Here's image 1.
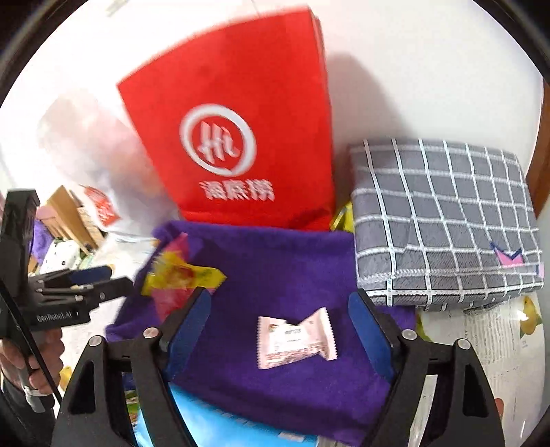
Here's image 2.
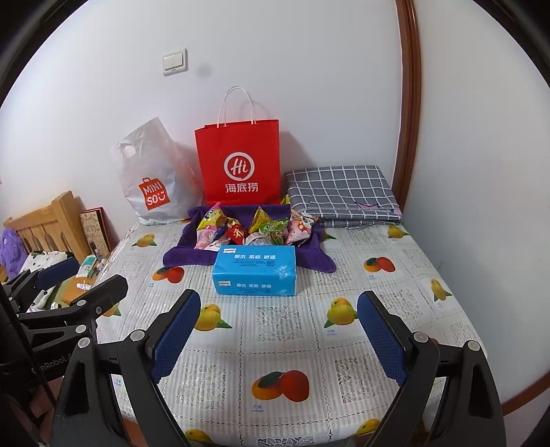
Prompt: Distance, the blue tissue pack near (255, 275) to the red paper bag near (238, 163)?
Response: 13.0 in

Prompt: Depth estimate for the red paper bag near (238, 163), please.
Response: 21.7 in

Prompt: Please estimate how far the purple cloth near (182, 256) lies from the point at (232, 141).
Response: 12.6 in

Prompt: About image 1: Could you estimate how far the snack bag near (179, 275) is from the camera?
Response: 8.8 in

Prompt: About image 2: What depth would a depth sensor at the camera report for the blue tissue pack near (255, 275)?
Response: 14.5 in

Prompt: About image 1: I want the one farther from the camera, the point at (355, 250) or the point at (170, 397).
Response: the point at (355, 250)

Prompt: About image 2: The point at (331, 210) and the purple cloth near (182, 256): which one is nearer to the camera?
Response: the purple cloth near (182, 256)

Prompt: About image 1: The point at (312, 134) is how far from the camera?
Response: 6.9 in

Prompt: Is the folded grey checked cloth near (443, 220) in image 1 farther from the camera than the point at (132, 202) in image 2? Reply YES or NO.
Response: NO

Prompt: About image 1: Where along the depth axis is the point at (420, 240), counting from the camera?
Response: 7.4 in

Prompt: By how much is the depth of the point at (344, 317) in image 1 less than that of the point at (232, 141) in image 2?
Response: 12.2 in

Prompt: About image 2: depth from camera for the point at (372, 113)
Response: 23.7 in

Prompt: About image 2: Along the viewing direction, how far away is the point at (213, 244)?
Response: 18.5 in

